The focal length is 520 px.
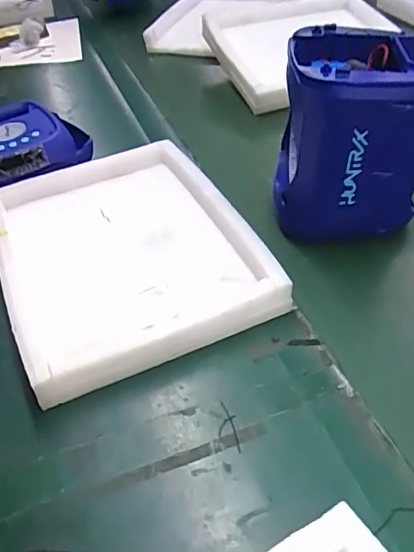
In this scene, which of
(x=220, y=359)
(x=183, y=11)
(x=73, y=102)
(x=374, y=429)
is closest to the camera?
(x=374, y=429)

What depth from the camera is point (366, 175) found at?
59.7 centimetres

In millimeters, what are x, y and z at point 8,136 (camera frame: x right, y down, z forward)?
(-293, -205, 743)

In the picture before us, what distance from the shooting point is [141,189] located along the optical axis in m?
0.718

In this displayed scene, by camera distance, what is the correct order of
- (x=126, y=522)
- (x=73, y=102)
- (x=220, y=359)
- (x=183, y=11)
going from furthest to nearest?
(x=183, y=11) > (x=73, y=102) > (x=220, y=359) > (x=126, y=522)

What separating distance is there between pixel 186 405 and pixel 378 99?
0.366m

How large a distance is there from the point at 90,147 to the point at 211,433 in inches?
19.99

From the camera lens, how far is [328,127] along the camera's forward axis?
54.4cm

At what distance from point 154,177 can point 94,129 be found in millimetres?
319

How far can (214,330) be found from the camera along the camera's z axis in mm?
536

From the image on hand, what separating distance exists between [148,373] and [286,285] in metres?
0.172

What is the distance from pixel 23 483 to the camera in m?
0.451

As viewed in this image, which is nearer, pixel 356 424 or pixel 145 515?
pixel 145 515

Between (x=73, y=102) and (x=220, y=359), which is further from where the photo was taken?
(x=73, y=102)

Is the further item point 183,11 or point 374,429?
point 183,11

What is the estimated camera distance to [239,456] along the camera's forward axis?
463 mm

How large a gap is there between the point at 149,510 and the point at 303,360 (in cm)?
20.6

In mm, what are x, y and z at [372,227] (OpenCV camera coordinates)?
(210, -62, 663)

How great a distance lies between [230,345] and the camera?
0.556 m

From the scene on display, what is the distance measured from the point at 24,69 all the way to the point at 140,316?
85.2cm

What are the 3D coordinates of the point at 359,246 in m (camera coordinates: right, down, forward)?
(0.202, -0.039, 0.690)

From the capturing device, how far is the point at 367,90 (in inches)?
20.62

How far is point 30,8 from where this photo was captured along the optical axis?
1.419 metres
